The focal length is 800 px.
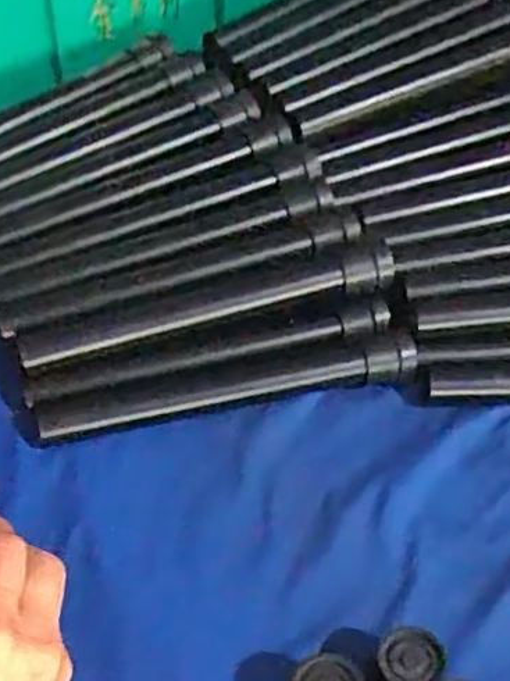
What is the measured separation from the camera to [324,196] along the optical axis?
0.602 metres

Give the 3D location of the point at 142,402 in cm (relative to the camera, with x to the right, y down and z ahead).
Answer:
(-7.1, 4.1, 50.6)

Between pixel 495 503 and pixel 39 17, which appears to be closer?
pixel 495 503

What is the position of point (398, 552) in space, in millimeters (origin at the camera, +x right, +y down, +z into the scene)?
(84, 124, 458)

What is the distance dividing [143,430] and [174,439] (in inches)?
0.80

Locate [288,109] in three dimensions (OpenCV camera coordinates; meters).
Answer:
(0.025, -0.164, 0.650)

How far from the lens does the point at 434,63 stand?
2.250ft

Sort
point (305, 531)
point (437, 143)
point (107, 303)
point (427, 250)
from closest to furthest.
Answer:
point (305, 531) → point (107, 303) → point (427, 250) → point (437, 143)

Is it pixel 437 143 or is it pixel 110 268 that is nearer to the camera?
pixel 110 268

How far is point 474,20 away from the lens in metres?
0.708

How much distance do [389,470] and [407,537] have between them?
49 millimetres

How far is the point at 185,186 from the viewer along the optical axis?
61.1 cm

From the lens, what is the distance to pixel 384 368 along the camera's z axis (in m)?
0.536

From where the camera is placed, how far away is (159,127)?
2.141 feet

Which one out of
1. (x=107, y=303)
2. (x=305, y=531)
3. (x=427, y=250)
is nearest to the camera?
(x=305, y=531)

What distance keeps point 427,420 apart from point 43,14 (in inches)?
16.92

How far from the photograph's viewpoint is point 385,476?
1.628ft

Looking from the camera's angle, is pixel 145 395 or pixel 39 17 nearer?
pixel 145 395

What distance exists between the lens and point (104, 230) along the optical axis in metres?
0.574

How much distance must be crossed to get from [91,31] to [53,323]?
0.296 m

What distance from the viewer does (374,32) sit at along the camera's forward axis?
709 mm

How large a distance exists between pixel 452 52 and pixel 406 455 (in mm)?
345

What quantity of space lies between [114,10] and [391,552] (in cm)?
48.9
